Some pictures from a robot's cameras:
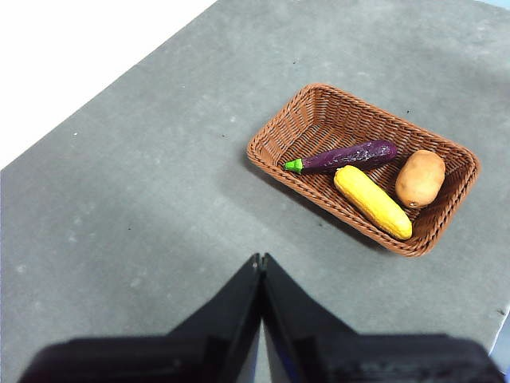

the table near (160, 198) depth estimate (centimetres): 59.7
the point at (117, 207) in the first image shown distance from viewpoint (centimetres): 59.7
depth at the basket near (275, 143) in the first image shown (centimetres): 57.8
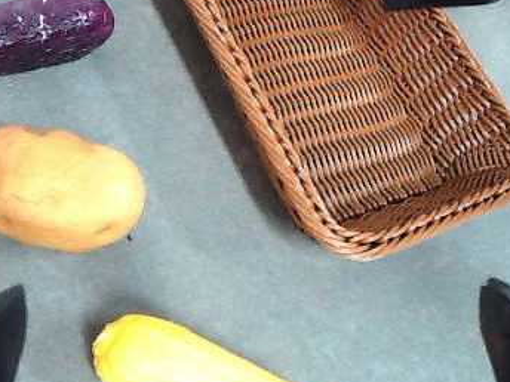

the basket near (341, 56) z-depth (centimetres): 51.6
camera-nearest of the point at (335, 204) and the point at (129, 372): point at (129, 372)
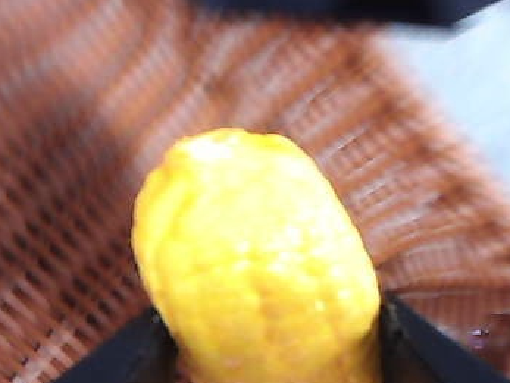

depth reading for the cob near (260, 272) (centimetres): 11.5
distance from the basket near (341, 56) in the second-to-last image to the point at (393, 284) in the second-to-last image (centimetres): 18.0
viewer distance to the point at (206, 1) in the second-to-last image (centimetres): 41.9
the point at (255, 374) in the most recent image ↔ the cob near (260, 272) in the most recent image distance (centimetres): 2.3
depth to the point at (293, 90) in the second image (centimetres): 48.2
